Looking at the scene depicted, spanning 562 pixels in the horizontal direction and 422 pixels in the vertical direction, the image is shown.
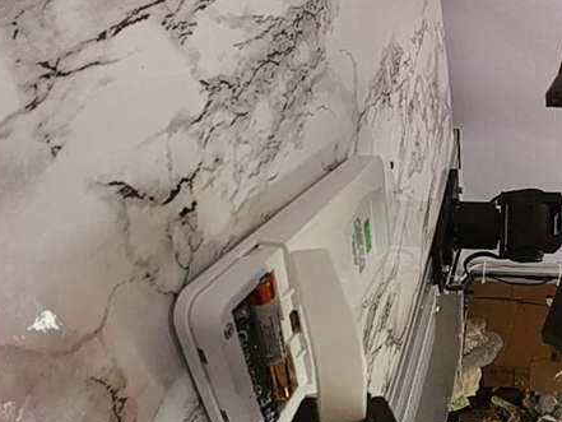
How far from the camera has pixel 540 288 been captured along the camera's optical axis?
80.15 inches

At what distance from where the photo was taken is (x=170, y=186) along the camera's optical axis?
0.102 meters

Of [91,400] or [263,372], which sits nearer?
[91,400]

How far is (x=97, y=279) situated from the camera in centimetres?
8.3

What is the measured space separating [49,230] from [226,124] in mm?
62

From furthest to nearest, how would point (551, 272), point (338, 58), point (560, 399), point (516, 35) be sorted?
point (560, 399) → point (551, 272) → point (516, 35) → point (338, 58)

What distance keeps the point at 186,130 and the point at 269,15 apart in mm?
59

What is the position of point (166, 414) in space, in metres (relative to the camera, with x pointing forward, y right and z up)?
(0.100, -0.030, -0.052)

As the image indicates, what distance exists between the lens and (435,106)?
45.4cm

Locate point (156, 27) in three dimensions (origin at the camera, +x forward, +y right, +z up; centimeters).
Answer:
(9.3, -3.1, 4.3)

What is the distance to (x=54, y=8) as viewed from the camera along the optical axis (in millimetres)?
69

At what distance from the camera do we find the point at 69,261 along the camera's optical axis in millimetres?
77

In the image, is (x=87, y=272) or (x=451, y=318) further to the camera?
(x=451, y=318)

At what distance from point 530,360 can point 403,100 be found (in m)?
2.868

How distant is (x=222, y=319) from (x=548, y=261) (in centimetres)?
80.8

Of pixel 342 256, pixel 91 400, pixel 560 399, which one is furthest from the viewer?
pixel 560 399

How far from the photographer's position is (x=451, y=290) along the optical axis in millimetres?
539

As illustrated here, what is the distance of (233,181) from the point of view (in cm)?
12.6

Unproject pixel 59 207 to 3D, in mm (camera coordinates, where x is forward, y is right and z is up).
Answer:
(75, -42, 0)

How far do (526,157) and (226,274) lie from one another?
0.680m

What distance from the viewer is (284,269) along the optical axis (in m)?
0.123

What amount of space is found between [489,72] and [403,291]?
0.443 meters

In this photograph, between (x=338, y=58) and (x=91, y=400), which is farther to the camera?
(x=338, y=58)
